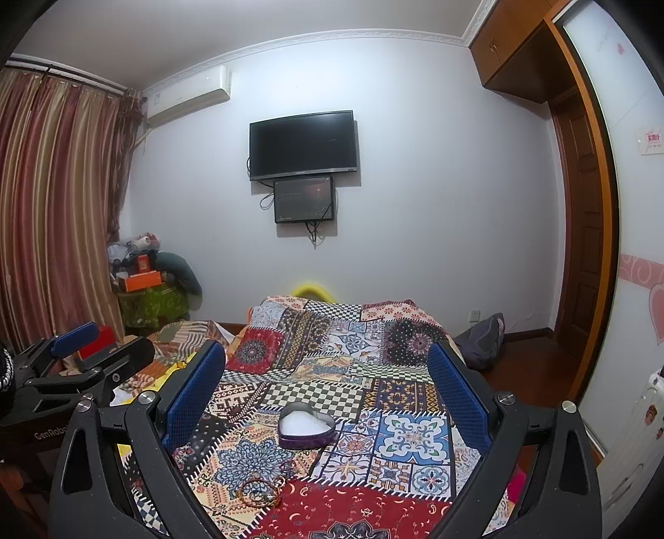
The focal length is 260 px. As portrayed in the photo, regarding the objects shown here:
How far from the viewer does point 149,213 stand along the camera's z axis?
1831 millimetres

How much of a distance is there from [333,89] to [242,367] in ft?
5.887

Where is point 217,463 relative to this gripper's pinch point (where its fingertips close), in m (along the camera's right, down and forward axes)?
(-0.170, 0.266, 0.172)

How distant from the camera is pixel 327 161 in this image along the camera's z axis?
151.9 centimetres

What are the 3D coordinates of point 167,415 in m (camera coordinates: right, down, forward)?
(-0.052, 0.047, 0.064)

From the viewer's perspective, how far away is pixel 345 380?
1.799 feet

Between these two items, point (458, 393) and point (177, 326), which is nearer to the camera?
point (458, 393)

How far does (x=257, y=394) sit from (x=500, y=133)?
2140 millimetres

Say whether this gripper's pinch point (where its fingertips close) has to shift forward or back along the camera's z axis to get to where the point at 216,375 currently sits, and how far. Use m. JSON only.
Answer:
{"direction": "back", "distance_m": 0.028}

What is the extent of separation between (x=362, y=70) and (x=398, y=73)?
0.269m

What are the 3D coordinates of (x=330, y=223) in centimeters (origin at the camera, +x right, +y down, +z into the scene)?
(4.6, -33.2, 166.7)

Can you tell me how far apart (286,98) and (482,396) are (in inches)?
78.36

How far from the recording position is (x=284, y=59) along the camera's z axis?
1.459m

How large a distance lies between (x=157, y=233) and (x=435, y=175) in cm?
222.4

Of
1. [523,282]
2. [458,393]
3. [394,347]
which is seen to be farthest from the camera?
[523,282]

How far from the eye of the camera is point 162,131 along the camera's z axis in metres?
1.694

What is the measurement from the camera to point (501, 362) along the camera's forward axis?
55.89 inches

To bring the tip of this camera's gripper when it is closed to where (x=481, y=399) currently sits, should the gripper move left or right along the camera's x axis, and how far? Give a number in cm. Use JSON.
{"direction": "right", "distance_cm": 5.7}

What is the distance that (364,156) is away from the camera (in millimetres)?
1551

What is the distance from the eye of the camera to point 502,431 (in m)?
0.053

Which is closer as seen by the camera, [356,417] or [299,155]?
[356,417]

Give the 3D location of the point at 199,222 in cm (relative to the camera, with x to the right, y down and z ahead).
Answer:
(-95.5, -39.5, 178.7)

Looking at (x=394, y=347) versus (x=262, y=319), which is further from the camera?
(x=262, y=319)

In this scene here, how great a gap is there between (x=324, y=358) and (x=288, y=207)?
110.9 cm

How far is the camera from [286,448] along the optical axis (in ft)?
1.122

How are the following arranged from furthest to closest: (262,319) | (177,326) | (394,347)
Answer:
1. (177,326)
2. (262,319)
3. (394,347)

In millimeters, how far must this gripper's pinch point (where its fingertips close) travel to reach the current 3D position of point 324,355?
692
